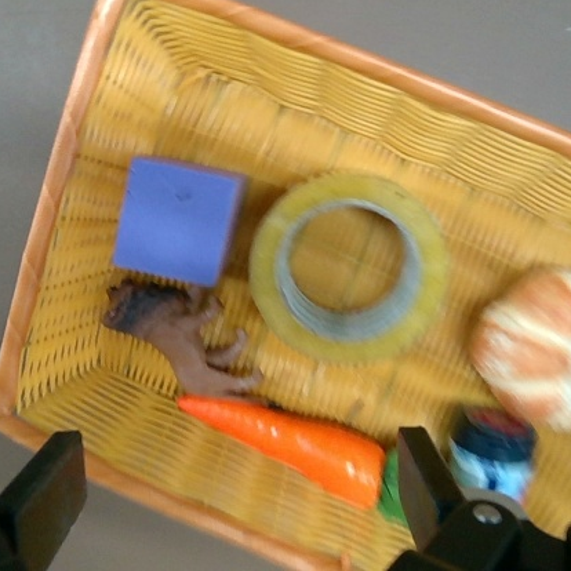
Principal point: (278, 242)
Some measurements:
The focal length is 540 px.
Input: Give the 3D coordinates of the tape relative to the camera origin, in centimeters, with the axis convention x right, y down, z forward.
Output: (5.6, 5.3, 31.2)
